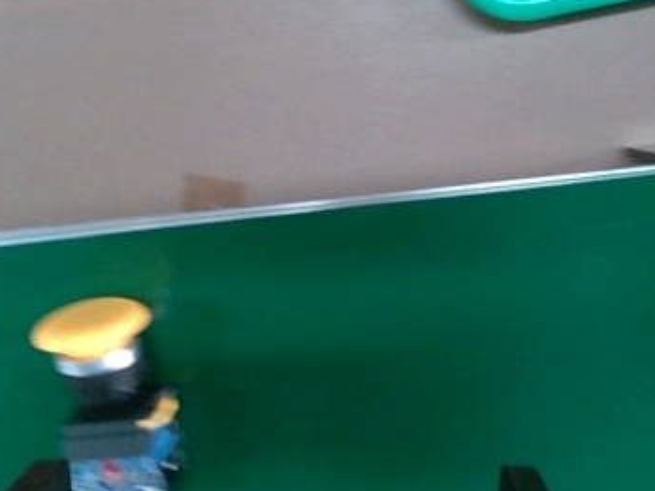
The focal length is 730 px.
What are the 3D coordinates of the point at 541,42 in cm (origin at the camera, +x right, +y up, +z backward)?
(9.3, 8.9, -31.3)

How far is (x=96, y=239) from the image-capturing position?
0.278 metres

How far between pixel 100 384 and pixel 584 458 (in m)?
0.183

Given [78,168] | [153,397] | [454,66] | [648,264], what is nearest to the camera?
[648,264]

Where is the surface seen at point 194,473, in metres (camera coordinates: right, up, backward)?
(-0.053, -0.091, -0.295)

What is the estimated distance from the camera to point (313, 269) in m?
0.273

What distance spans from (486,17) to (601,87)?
0.194 feet

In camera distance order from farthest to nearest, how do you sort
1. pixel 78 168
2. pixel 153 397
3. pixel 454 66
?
pixel 78 168 → pixel 454 66 → pixel 153 397

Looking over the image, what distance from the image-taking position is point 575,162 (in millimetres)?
323

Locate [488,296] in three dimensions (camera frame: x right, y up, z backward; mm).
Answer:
(59, -19, -268)

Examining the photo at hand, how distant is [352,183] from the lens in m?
0.335

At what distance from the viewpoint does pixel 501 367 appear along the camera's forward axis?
0.897ft

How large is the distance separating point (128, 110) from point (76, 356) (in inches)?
5.12

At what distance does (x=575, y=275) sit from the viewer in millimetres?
263

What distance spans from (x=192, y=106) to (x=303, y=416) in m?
0.150

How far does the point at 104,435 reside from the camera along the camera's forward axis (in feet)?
0.876

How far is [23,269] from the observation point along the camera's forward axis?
283mm

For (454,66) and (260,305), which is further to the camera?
(454,66)

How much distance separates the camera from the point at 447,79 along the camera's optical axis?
1.052 ft

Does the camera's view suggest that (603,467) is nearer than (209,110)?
Yes

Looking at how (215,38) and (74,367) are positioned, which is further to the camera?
(215,38)

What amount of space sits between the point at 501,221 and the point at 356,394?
0.281 ft

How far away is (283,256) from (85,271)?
0.253ft
